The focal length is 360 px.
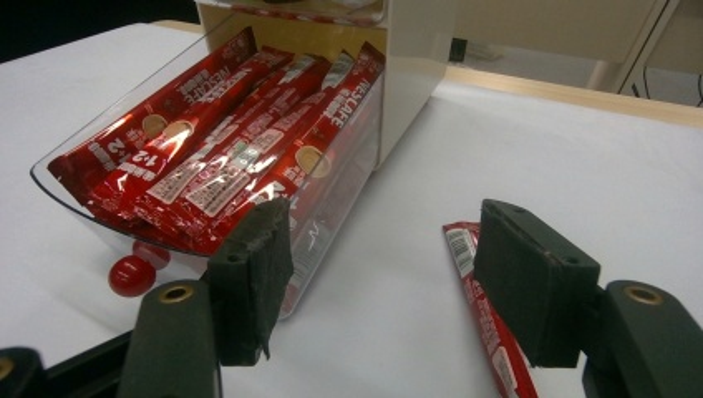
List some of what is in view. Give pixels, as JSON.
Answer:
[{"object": "loose red packet", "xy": [481, 305]}]

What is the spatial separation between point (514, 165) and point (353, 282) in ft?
0.514

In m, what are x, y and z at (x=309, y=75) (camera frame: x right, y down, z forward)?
(-0.025, -0.075, 0.218)

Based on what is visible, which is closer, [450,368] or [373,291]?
[450,368]

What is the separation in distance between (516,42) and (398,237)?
1558 millimetres

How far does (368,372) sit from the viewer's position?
154 millimetres

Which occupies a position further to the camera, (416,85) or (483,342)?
(416,85)

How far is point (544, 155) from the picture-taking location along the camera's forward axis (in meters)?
0.273

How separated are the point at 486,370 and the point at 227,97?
0.631ft

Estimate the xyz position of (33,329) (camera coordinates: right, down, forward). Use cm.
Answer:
(-14.8, 6.1, 16.8)

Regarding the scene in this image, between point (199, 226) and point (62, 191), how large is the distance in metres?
0.071

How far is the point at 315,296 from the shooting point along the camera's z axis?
0.181m

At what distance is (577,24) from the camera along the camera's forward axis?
4.269ft

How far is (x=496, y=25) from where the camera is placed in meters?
1.455

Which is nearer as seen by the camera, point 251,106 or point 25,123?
point 251,106

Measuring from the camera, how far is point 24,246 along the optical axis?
205 mm

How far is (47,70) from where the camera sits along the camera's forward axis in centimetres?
38.7

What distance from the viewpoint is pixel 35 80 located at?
1.209 feet
